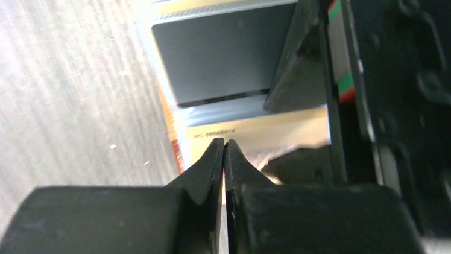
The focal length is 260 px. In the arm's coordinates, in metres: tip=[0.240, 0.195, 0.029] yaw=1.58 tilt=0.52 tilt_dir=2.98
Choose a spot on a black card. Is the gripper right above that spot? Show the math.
Black card: at (216, 55)
Going straight down, the gripper lands at: (220, 130)
Gap right in the picture ≈ -0.003 m
Gap up in the picture ≈ 0.051 m
Picture right, in the arm's axes = (cos(yaw), sin(yaw)) = (cos(1.58), sin(1.58)) = (-0.009, 1.000)
Picture up, in the arm's axes = (-sin(yaw), cos(yaw)) = (-1.000, -0.009)
Move = gap right × picture right + gap up × picture up = -0.003 × (-0.009, 1.000) + 0.051 × (-1.000, -0.009) = (-0.051, -0.003) m
Target = tip + move = (0.240, 0.195) + (-0.051, -0.003) = (0.189, 0.192) m
Distance to move = √((-0.051)² + (-0.003)²) = 0.051 m
Lined up (within 0.02 m)? 0.051 ≥ 0.02, so no
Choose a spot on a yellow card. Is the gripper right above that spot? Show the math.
Yellow card: at (258, 134)
Going straight down, the gripper lands at: (220, 130)
Gap right in the picture ≈ 0.022 m
Gap up in the picture ≈ 0.005 m
Picture right, in the arm's axes = (cos(yaw), sin(yaw)) = (cos(1.58), sin(1.58)) = (-0.009, 1.000)
Picture up, in the arm's axes = (-sin(yaw), cos(yaw)) = (-1.000, -0.009)
Move = gap right × picture right + gap up × picture up = 0.022 × (-0.009, 1.000) + 0.005 × (-1.000, -0.009) = (-0.005, 0.022) m
Target = tip + move = (0.240, 0.195) + (-0.005, 0.022) = (0.235, 0.217) m
Distance to move = √((-0.005)² + 0.022²) = 0.023 m
Lined up (within 0.02 m)? 0.023 ≥ 0.02, so no
